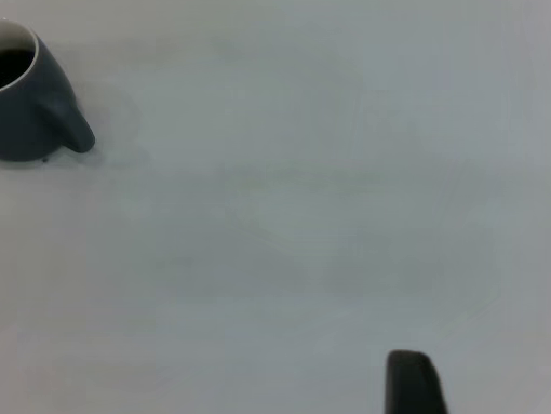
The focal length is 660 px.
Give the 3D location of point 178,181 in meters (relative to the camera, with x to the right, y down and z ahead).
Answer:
(-0.078, -0.021, 0.535)

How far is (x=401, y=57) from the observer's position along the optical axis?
596 mm

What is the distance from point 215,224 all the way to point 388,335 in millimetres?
157

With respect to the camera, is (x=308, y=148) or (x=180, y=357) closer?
(x=180, y=357)

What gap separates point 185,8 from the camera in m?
0.626

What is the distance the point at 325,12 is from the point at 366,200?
0.671 ft

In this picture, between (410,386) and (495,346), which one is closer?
(410,386)

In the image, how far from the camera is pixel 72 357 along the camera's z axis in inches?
18.26

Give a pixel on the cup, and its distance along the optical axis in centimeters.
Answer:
(8, 108), 49.7 centimeters

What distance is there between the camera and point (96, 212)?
521 millimetres

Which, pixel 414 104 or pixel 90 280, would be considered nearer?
pixel 90 280

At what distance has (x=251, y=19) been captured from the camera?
61.9 cm

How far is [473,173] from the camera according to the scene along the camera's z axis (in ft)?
1.761

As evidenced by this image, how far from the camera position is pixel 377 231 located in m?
0.512

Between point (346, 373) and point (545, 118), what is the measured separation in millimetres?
284

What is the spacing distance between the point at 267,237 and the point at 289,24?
22.2 centimetres

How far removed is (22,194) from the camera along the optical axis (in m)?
0.528

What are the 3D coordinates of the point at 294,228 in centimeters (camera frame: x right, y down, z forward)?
(1.5, 1.7, 51.4)
